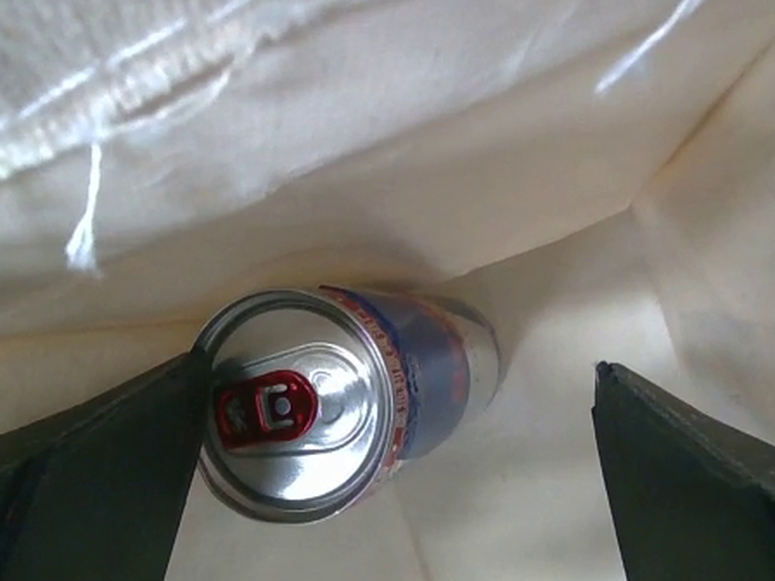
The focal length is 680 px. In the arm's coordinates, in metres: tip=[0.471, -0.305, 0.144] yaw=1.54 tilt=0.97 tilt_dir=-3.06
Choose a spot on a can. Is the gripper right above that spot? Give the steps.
Can: pixel (338, 384)
Where the gripper would land: (399, 373)
Error right in the image ~ -0.006 m
Error up in the image ~ -0.001 m
Image right, in the arm's axes = (cos(yaw), sin(yaw)) = (cos(1.54), sin(1.54)) = (0.031, 1.000)
Image up, in the arm's axes = (-sin(yaw), cos(yaw)) = (-1.000, 0.031)
Move = error right * image right + error up * image up = -0.006 * (0.031, 1.000) + (-0.001) * (-1.000, 0.031) = (0.001, -0.006) m
New position = tip + move = (0.471, -0.305) + (0.001, -0.006) = (0.472, -0.311) m
Distance to move = sqrt(0.001**2 + (-0.006)**2) = 0.006 m
Lined up (within 0.02 m)? 0.006 < 0.02, so yes
